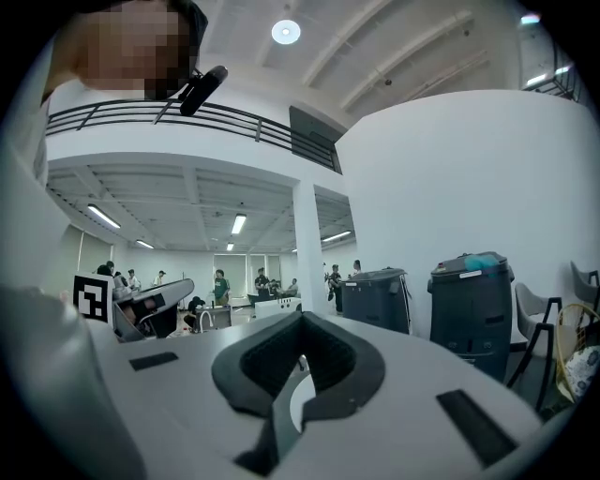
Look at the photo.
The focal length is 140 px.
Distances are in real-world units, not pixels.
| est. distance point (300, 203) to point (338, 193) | 83cm. |
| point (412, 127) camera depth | 133cm. |
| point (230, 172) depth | 149cm. |
